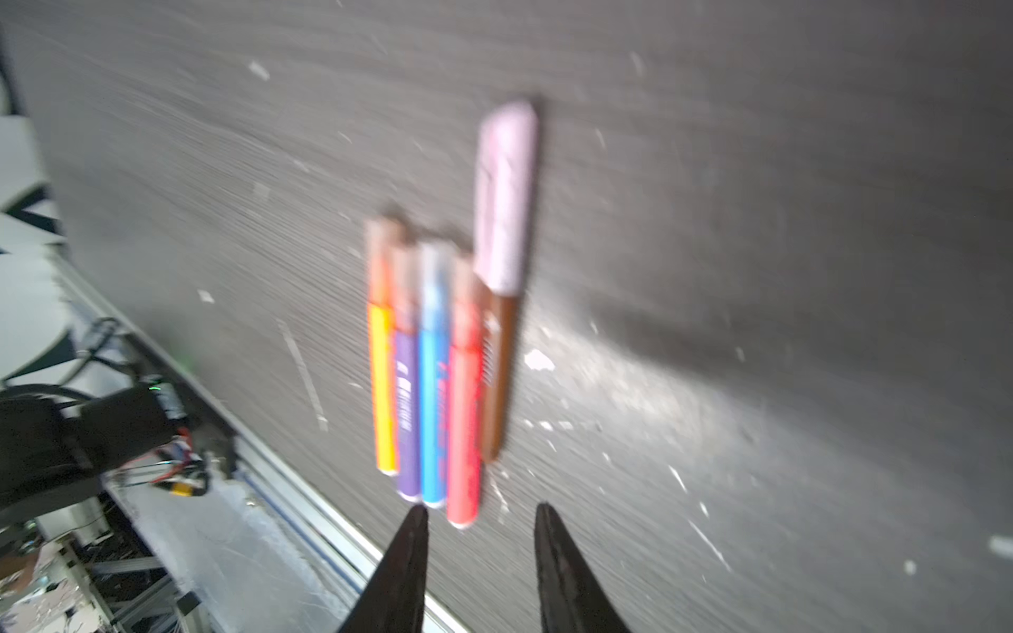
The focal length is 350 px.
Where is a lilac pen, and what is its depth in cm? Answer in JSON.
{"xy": [402, 253], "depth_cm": 15.0}
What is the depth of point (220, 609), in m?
0.55
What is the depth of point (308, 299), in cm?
21.5
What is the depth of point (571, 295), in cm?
13.2
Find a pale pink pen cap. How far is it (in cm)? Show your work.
Location: (508, 133)
Opposite edges: (475, 195), (530, 199)
Size in the image = sqrt((530 - 475)^2 + (199 - 195)^2) = 55 px
Real size: about 1.9 cm
Depth = focal length * real size / size in the image = 350 * 1.9 / 55 = 12.1 cm
